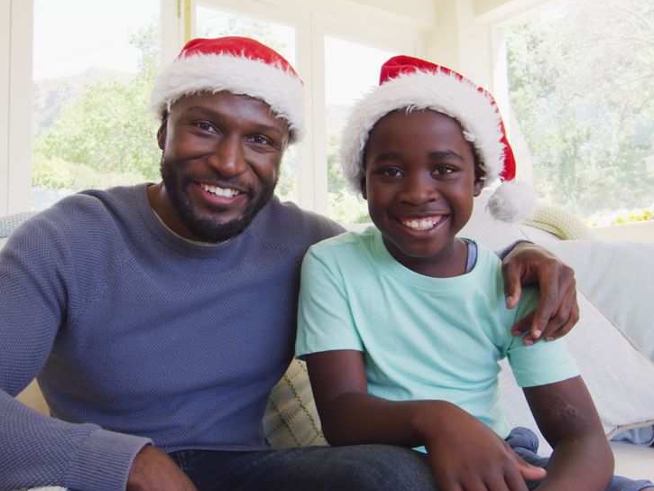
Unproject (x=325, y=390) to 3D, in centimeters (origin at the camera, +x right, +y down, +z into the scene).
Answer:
(0, 21, 98)

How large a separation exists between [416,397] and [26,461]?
1.82 ft

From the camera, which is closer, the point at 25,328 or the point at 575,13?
the point at 25,328

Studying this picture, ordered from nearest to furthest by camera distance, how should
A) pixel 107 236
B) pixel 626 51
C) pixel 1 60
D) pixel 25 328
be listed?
pixel 25 328 < pixel 107 236 < pixel 1 60 < pixel 626 51

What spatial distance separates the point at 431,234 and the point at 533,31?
16.4 ft

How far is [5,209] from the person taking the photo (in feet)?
12.2

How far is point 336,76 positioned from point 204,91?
170 inches

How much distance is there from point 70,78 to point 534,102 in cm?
350

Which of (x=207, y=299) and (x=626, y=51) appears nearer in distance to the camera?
(x=207, y=299)

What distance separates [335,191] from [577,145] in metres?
1.83

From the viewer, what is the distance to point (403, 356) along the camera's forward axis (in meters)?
1.05

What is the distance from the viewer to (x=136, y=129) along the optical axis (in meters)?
4.21

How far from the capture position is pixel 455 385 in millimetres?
1052

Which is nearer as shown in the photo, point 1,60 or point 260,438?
point 260,438

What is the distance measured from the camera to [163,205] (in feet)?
3.63

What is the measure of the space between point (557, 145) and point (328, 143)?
1748 mm

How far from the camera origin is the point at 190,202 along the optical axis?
1064 mm

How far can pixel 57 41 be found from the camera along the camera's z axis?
3954 mm

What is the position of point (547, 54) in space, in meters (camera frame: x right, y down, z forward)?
(1.72, -1.49, 5.38)

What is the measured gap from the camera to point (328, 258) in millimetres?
1106

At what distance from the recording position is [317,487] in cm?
83

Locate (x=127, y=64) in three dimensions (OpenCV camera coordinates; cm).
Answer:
(-128, -116, 424)

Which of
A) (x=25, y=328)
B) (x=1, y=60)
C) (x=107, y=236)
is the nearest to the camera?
(x=25, y=328)
